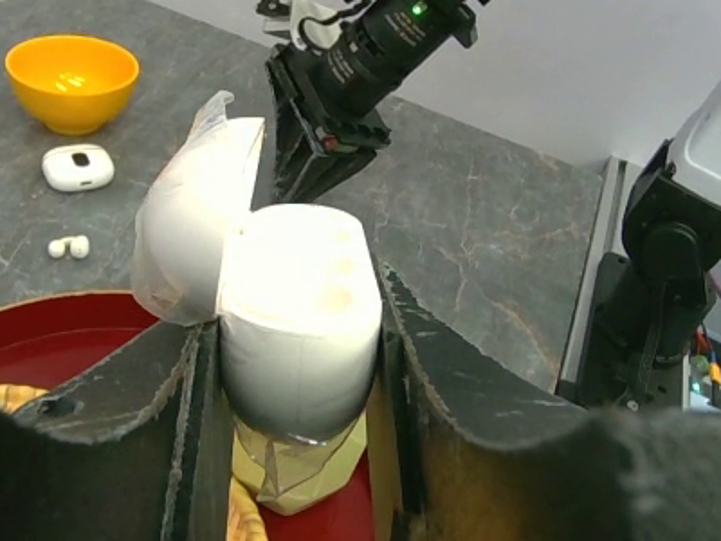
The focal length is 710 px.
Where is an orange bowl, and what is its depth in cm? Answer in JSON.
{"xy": [54, 92], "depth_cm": 57.2}
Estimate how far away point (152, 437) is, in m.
0.063
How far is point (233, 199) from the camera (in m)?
0.104
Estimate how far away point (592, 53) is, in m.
0.750
